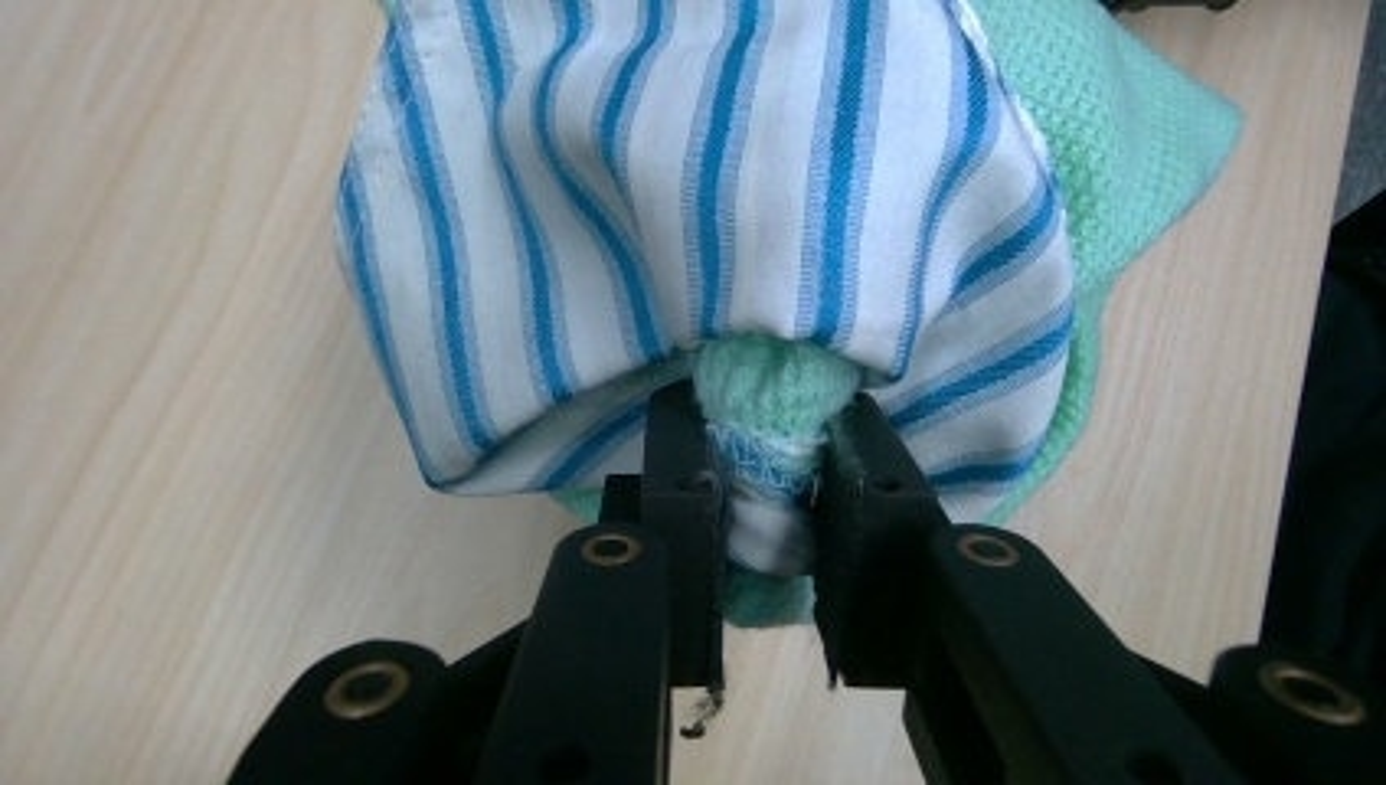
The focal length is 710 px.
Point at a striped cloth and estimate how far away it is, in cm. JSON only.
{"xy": [655, 174], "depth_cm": 7.9}
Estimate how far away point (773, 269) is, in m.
0.079
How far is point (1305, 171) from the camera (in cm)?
25.6
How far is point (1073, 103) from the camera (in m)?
0.089
